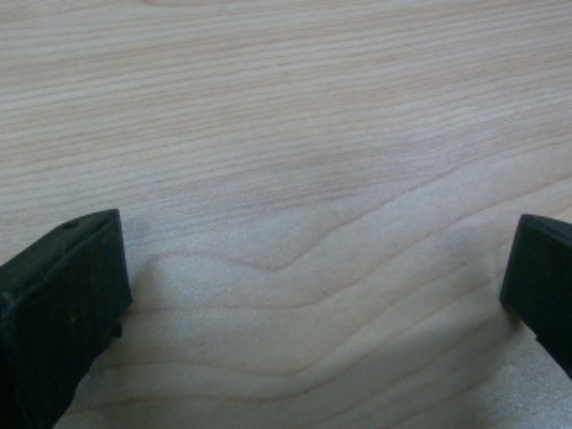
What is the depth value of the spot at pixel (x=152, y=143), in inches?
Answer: The depth is 4.5 in.
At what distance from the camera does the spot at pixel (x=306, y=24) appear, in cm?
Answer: The spot at pixel (x=306, y=24) sits about 13.4 cm away.
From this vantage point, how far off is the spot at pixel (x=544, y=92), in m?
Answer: I'd say 0.125 m.
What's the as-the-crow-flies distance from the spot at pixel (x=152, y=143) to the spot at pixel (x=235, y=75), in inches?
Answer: Best guess: 1.4 in.
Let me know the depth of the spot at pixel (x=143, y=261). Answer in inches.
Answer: The camera is 4.0 in from the spot at pixel (x=143, y=261).
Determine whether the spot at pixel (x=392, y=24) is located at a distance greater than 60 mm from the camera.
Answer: yes
